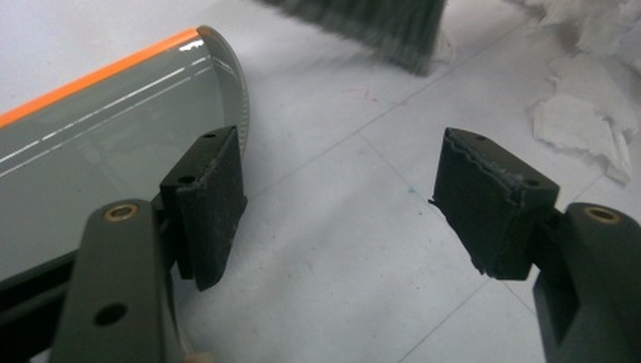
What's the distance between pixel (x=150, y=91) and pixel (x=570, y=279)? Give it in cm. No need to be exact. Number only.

21

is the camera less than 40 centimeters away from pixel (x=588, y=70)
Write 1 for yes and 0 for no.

1

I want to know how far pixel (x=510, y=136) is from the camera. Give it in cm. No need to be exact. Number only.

17

